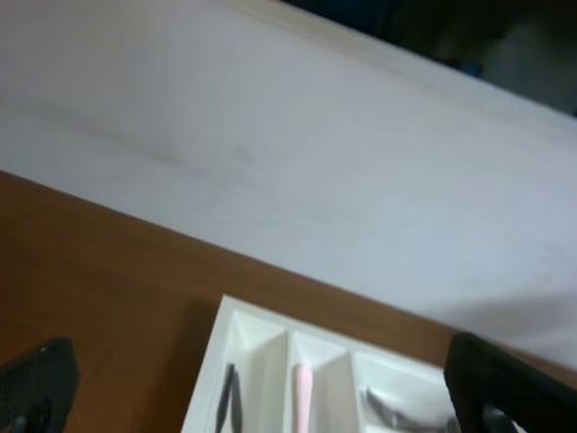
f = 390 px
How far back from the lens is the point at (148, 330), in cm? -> 46.2 centimetres
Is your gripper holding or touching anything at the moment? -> No, your gripper doesn't appear to be holding anything.
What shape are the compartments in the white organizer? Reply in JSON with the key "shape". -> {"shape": "rectangular"}
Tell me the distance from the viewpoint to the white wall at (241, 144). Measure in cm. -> 59.9 centimetres
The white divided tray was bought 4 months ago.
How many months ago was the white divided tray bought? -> The white divided tray was bought 4 months ago.
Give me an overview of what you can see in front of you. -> A white tray with several compartments sits on a brown wooden surface, holding a pink item and some dark or metallic ones. Behind it is a plain white upright surface, with a dark area beyond its top edge. Black gripper fingers show at the lower left and lower right.
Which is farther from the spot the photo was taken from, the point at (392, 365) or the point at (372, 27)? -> the point at (372, 27)
